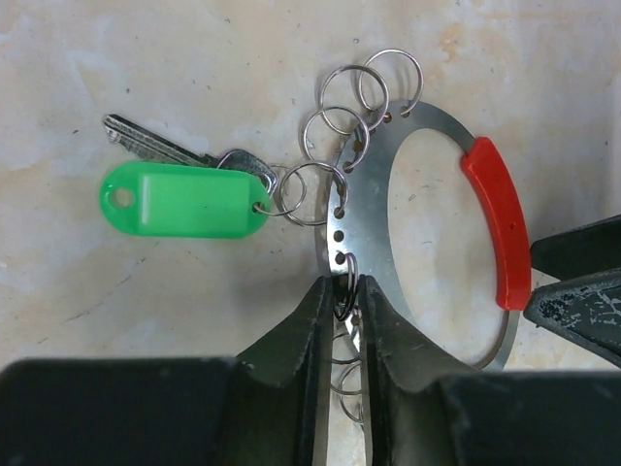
Q1. Need the left-right offset of the green key located at 162,199 wrt the fingertips. Answer in mm. Return JSON. Count right as positive.
A1. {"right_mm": -54}

Q2. how far ahead of the gripper tips is the green key located at 162,199 along its axis
Answer in mm. Return JSON.
A2. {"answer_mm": 5}

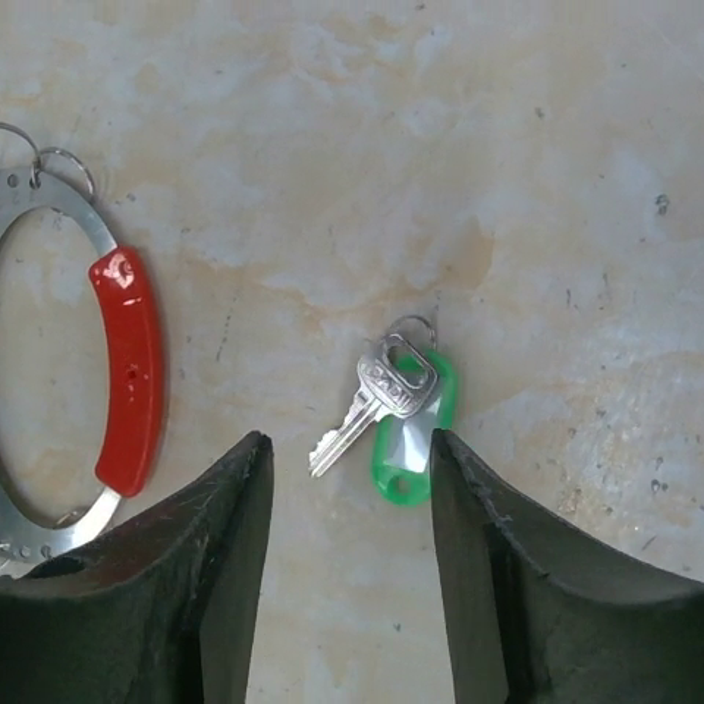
Q3. Need the left-right offset of the key located at 393,395 wrt the fingertips. Answer in mm. Return JSON. Positive means right.
A3. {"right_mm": 12}

Q4. how far ahead of the gripper tips is the key located at 393,395 along its axis
Answer in mm. Return JSON.
A4. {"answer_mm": 39}

